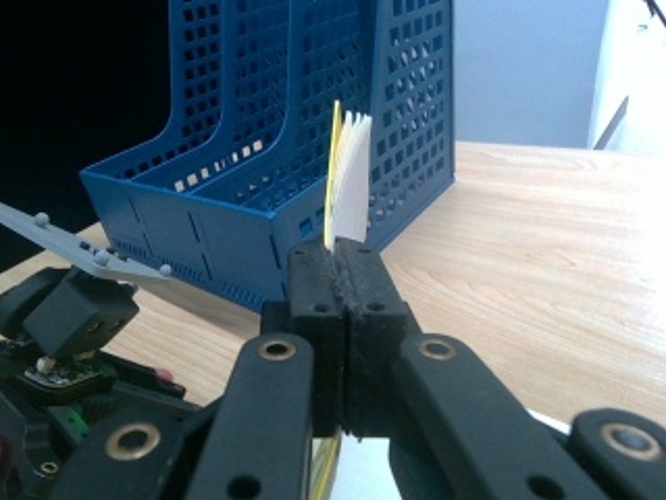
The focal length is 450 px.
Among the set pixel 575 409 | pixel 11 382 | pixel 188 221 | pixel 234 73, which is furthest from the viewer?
pixel 234 73

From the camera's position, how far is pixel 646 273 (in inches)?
12.36

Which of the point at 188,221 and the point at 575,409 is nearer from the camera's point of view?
the point at 575,409

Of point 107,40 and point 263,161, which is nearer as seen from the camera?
point 263,161

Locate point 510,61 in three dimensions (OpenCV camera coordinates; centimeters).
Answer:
(58.8, -62.9, 156.1)

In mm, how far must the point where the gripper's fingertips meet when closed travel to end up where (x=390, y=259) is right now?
260

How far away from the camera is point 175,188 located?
1.317 feet

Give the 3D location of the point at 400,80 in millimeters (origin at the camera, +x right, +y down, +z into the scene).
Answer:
(51, -130, 351)

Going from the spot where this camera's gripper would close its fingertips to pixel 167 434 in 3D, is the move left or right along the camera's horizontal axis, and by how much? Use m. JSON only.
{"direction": "left", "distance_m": 0.019}

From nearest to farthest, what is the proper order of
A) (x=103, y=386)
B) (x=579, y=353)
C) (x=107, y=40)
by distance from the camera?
(x=103, y=386)
(x=579, y=353)
(x=107, y=40)

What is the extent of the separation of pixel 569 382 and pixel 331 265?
0.200 meters

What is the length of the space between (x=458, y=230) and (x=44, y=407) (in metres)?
0.325

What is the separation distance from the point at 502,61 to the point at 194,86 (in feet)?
4.544

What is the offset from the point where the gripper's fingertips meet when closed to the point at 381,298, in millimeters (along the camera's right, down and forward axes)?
(11, 3, -29)

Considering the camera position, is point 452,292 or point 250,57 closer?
point 452,292

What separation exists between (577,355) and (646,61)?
138.18 inches

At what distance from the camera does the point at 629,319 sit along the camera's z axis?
281 millimetres

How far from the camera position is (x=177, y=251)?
357 mm

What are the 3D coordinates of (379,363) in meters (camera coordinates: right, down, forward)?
(0.008, 0.020, 0.081)

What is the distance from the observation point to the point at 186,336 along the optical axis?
319 millimetres

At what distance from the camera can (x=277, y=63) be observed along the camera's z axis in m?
0.467

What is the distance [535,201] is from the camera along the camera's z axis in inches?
16.37

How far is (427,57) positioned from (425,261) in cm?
16.4

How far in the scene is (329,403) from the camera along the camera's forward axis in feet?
0.270

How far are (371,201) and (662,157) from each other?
11.82 inches

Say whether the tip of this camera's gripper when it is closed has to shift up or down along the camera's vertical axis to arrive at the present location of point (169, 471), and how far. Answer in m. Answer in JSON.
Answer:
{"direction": "down", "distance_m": 0.019}

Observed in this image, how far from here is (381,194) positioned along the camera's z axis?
0.368m
